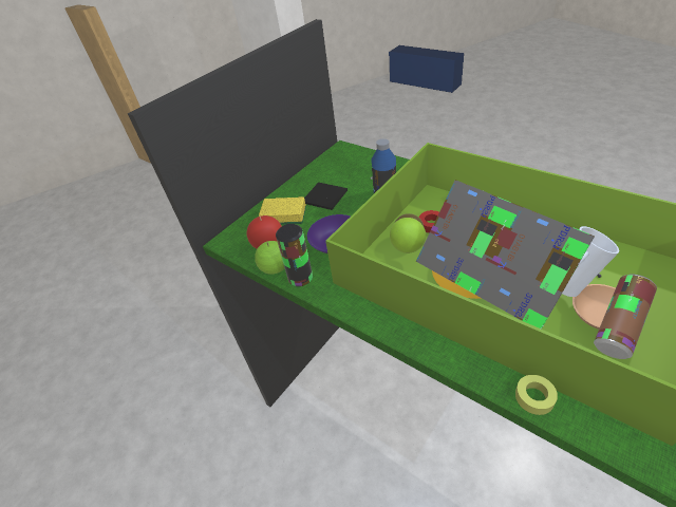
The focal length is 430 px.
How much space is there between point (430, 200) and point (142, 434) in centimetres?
135.0

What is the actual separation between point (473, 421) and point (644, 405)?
0.972 meters

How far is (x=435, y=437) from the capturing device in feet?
4.790

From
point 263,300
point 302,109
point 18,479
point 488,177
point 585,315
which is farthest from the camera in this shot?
point 18,479

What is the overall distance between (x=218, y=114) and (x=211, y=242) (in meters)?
0.297

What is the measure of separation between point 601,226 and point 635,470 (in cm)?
48.5

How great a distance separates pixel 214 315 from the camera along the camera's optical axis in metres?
1.968

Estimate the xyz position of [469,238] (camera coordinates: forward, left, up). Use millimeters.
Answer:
(765, -233, 27)

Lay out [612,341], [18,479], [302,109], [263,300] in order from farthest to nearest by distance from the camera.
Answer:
1. [18,479]
2. [263,300]
3. [302,109]
4. [612,341]

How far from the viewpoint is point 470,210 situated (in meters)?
0.767

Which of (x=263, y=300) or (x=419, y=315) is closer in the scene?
(x=419, y=315)

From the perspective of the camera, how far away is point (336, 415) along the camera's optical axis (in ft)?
5.108

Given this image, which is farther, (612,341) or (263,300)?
(263,300)

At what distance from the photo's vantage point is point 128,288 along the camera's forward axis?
2159 mm

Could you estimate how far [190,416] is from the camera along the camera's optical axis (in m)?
1.620

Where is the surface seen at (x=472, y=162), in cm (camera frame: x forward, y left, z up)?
(98.3, -30.7, 20.8)

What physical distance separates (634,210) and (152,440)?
1.637 metres

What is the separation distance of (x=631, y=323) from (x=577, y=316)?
4.38 inches

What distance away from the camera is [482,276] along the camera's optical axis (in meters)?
0.748

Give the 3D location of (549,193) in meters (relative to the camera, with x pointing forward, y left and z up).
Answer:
(0.916, -0.450, 0.127)

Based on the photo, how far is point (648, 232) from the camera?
2.759ft

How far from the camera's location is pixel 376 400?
1.580 metres

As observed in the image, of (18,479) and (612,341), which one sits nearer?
(612,341)
